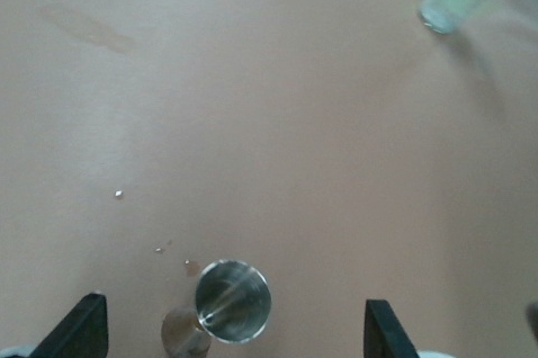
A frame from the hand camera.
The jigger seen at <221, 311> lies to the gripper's left.
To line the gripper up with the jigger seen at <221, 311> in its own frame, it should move 1 cm to the left and 4 cm down.
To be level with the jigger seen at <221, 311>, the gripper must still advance 9 cm.
